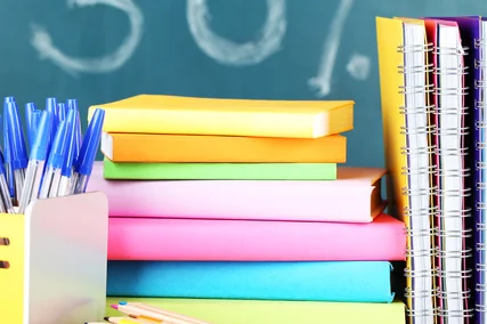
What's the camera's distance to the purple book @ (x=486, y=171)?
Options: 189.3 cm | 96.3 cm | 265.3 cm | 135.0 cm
96.3 cm
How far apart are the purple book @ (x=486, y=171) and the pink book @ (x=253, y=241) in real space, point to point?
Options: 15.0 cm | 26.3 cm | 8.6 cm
15.0 cm
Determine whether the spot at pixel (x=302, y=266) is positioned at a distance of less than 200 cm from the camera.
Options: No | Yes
Yes
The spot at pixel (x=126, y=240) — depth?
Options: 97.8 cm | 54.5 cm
97.8 cm
